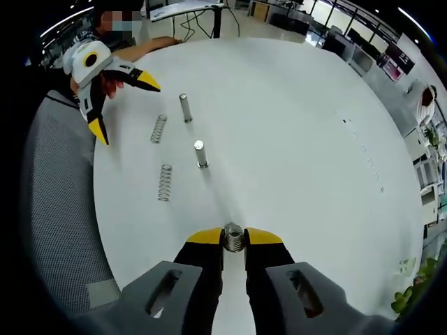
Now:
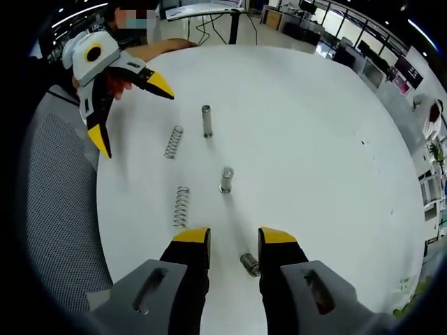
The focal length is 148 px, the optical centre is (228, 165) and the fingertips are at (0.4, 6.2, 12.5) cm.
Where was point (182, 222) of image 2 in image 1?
[165, 196]
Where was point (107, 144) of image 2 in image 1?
[104, 134]
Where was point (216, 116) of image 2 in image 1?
[196, 104]
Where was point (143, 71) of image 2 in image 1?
[133, 71]
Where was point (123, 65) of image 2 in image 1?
[116, 68]
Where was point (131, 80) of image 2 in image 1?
[123, 80]
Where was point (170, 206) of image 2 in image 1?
[156, 184]
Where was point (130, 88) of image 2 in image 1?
[123, 86]
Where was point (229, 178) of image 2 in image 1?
[202, 150]
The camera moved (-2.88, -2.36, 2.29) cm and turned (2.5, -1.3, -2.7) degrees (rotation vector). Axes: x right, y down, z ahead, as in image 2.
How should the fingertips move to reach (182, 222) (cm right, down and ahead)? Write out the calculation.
In image 1: (165, 196)
Lens distortion: too large to triangulate
Depth by eye ≈ 17.2 cm
Right of the camera ≈ -6.0 cm
Down from the camera ≈ 7.4 cm
Offset = (right, down, depth) - fingertips = (-6.0, 7.4, 17.2) - (0.4, 6.2, 12.5) = (-6.4, 1.2, 4.7) cm
Between the fingers? no
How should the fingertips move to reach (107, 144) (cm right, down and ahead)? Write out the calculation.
In image 1: (104, 134)
Lens distortion: too large to triangulate
Depth by eye ≈ 14.1 cm
Right of the camera ≈ -15.6 cm
Down from the camera ≈ -2.6 cm
Offset = (right, down, depth) - fingertips = (-15.6, -2.6, 14.1) - (0.4, 6.2, 12.5) = (-16.0, -8.8, 1.6) cm
Between the fingers? no
